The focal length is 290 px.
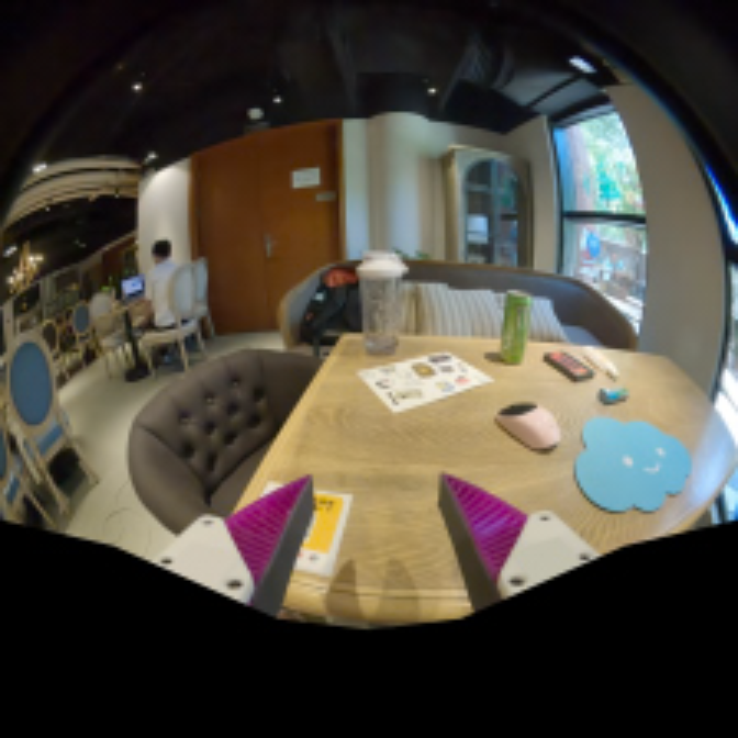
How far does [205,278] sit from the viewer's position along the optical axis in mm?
2641

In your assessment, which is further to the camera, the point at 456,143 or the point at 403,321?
the point at 456,143

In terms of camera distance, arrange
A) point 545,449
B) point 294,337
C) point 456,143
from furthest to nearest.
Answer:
point 456,143 > point 294,337 > point 545,449

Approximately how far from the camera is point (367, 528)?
0.249m

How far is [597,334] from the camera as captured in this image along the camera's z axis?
1.205 meters

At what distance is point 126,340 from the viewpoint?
6.831 ft

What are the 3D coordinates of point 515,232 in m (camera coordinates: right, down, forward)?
(1.410, -1.313, 2.297)

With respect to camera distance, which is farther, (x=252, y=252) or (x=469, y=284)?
(x=252, y=252)

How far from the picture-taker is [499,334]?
47.67 inches

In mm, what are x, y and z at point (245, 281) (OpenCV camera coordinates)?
(-1418, -989, 2979)

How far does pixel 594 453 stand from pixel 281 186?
3303 mm

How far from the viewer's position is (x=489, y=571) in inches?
2.64

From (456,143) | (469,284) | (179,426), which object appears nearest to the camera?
(179,426)

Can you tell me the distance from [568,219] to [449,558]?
2687mm

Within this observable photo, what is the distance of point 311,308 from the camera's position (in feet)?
4.545

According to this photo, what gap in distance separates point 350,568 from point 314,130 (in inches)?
137.42

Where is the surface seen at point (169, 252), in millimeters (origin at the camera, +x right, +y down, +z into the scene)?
(-1855, -1078, 2019)

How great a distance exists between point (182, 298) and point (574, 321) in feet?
9.662

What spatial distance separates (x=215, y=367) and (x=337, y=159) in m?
2.777

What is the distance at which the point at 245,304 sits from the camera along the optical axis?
309.4 centimetres

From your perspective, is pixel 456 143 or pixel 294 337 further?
pixel 456 143

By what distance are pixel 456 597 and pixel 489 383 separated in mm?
386

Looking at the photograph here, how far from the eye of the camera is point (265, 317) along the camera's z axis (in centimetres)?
317.1
